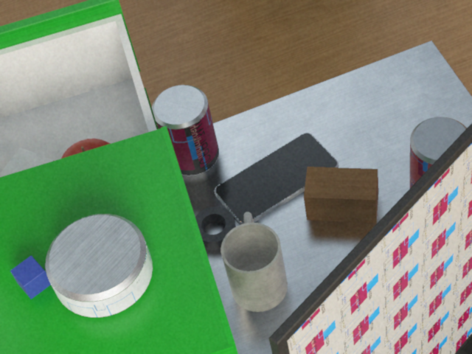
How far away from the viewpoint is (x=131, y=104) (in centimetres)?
114.5

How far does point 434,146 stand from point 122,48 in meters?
0.393

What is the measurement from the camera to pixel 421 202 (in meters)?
0.765

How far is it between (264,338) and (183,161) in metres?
0.273

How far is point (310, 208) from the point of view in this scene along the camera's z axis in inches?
51.40

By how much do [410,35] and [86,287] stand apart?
171.5 centimetres

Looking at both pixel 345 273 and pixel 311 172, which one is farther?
pixel 311 172

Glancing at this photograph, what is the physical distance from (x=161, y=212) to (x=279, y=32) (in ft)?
5.295

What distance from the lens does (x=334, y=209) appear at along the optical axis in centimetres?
130.1

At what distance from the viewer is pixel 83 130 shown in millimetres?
1132

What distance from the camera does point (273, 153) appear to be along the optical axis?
4.561 feet

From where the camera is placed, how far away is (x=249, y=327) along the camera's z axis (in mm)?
1248

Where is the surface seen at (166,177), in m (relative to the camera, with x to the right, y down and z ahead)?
(-0.063, 0.000, 0.926)

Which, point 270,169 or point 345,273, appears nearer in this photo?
point 345,273

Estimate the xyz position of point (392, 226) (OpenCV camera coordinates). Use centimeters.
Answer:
(11.4, 3.6, 74.6)

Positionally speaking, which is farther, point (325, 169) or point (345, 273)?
point (325, 169)

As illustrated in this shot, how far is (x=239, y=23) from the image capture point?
249.9 centimetres
